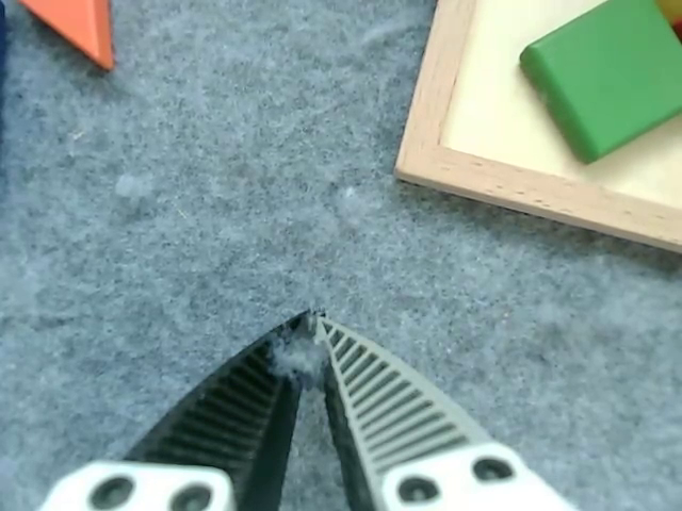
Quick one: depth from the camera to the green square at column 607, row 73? Approx. 12.3 cm.
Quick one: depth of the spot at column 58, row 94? Approx. 13.9 cm.
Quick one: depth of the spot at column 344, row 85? Approx. 13.7 cm.
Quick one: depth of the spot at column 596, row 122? Approx. 12.2 cm.
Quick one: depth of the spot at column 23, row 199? Approx. 13.8 cm.
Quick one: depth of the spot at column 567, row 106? Approx. 12.4 cm.
